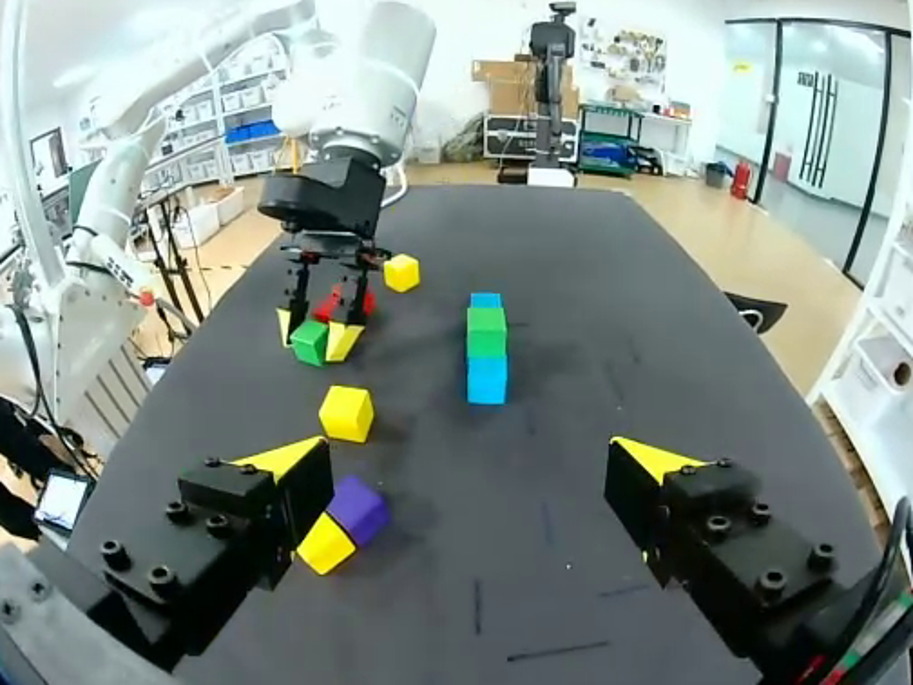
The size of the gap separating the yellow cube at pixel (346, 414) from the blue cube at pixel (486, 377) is 7.6 centimeters.
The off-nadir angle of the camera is 51 degrees.
